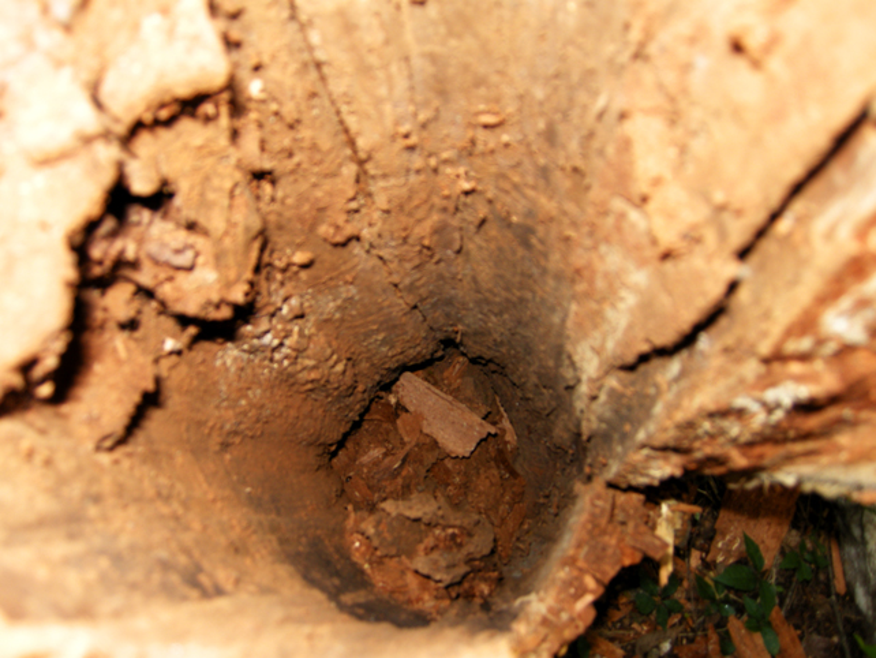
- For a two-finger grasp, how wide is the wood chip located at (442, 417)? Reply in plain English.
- roughly 3.0 cm
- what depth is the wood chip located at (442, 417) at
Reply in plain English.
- 46.6 cm.
